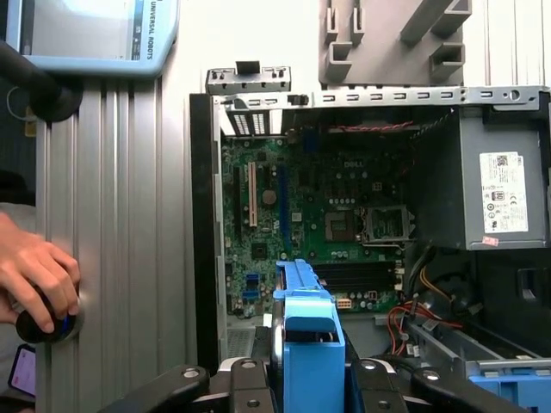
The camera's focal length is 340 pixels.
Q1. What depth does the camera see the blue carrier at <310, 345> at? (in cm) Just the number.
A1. 11.3

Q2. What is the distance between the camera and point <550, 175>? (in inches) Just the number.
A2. 12.6

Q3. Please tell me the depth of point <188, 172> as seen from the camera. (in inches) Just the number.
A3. 18.9

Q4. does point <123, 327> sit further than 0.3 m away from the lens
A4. Yes

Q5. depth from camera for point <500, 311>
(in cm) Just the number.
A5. 42.6

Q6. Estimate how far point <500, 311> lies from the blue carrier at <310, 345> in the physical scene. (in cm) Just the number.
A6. 42.3

